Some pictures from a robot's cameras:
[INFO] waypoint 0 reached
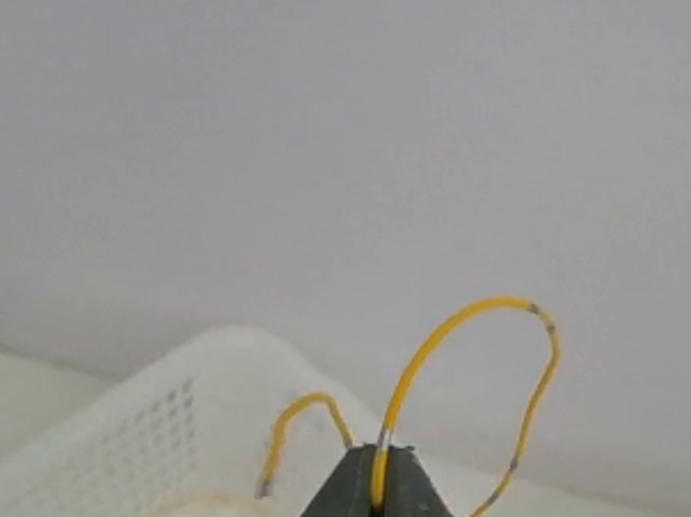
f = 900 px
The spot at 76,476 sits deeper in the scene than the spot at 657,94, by 8.7 cm.
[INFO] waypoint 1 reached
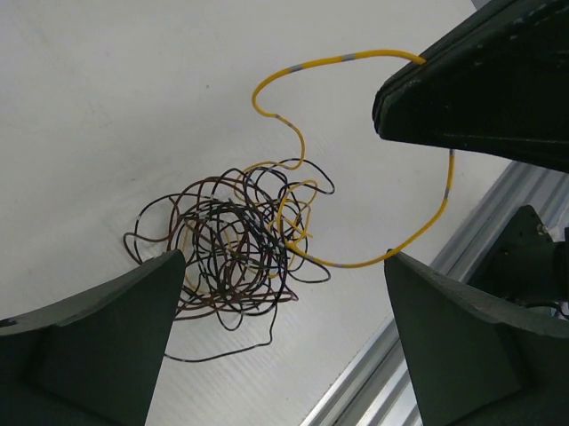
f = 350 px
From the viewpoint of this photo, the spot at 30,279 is 21.1 cm away.
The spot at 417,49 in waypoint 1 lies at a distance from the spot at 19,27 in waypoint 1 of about 38.5 cm.
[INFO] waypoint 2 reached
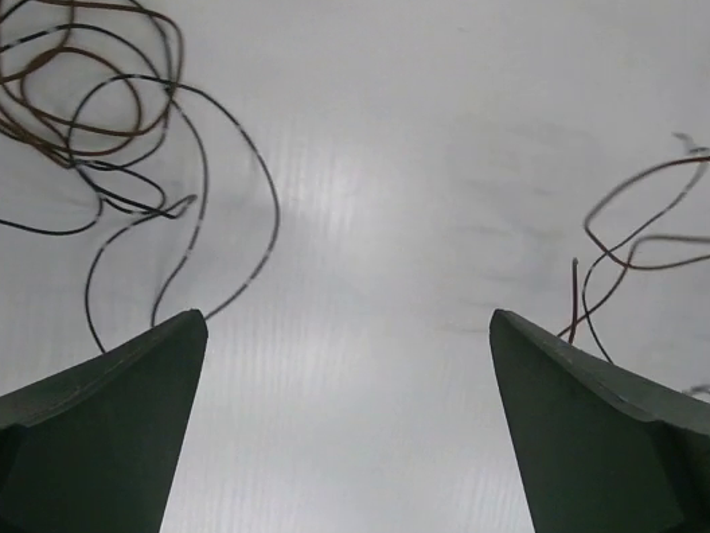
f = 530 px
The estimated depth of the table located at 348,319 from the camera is 26.1 cm.
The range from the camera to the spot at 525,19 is 25.9 cm.
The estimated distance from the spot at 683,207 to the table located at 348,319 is 22.7 cm.
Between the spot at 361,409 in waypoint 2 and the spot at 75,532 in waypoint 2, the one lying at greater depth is the spot at 361,409 in waypoint 2.
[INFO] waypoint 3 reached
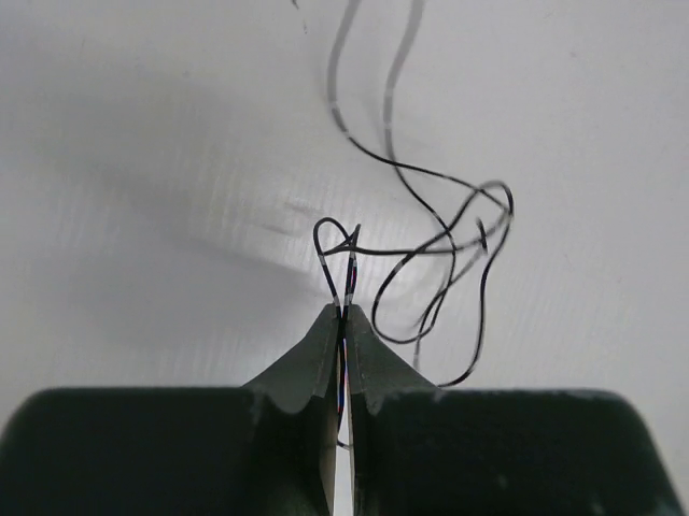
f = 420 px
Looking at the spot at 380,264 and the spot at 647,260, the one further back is the spot at 647,260.
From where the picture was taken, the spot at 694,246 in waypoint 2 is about 33.9 cm away.
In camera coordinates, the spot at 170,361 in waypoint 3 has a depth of 17.0 cm.
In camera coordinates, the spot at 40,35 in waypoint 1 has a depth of 23.7 cm.
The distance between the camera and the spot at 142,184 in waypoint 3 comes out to 15.8 cm.
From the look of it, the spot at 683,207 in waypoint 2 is 32.7 cm from the camera.
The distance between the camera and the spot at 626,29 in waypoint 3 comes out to 21.0 cm.
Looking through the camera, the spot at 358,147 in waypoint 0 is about 39.4 cm away.
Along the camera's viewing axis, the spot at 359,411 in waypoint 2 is 27.5 cm out.
